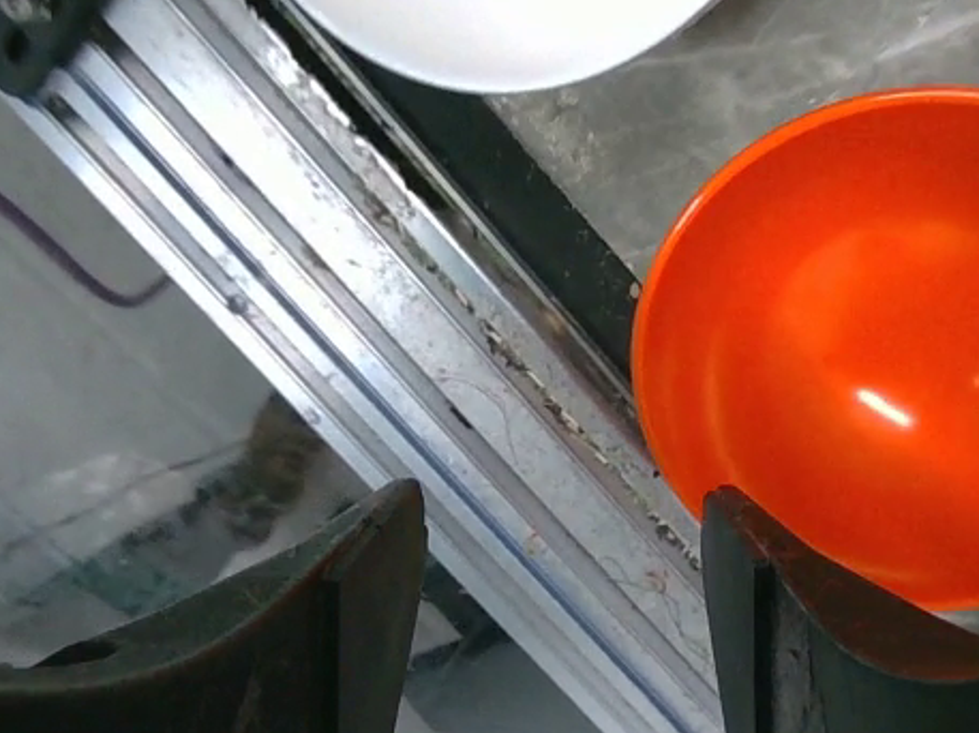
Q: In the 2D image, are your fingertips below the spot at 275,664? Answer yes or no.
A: no
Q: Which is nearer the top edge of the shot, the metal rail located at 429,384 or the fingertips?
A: the metal rail located at 429,384
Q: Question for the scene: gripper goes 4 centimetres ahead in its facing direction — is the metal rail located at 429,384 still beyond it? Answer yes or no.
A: yes
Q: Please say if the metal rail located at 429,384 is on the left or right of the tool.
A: left
